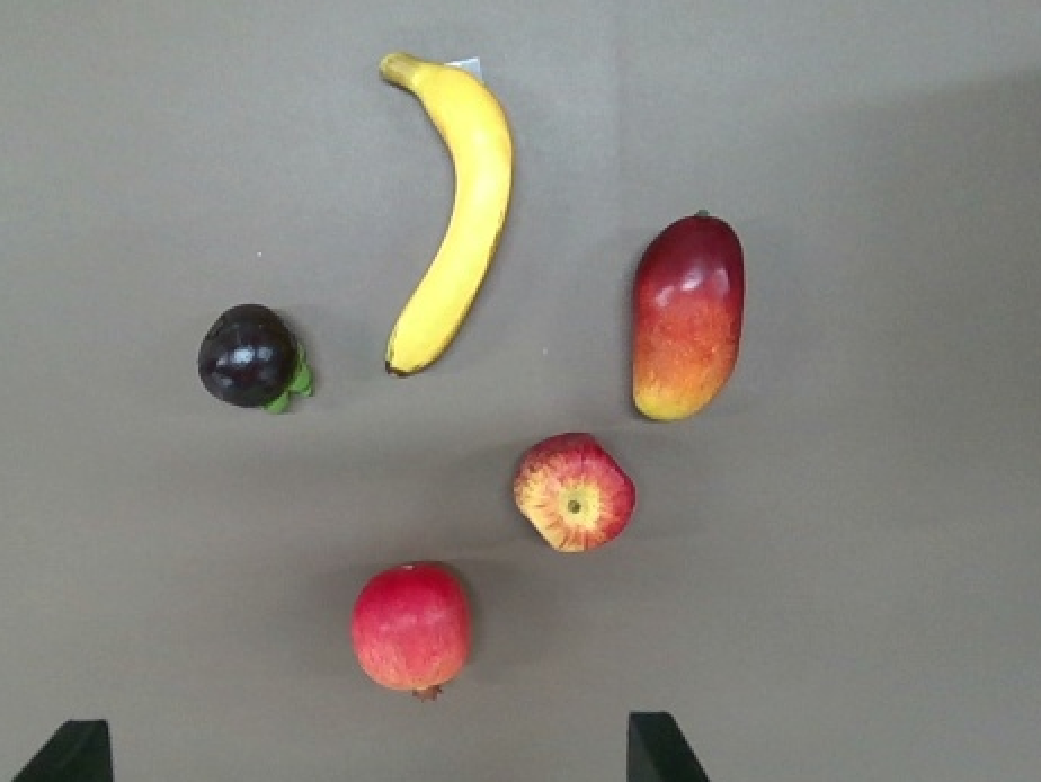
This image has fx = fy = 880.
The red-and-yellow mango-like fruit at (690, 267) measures 60 mm across.
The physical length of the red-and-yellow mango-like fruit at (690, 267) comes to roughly 114 mm.
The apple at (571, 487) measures 59 mm across.
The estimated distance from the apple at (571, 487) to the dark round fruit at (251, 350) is 203 mm.
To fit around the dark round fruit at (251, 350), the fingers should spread 59 mm.
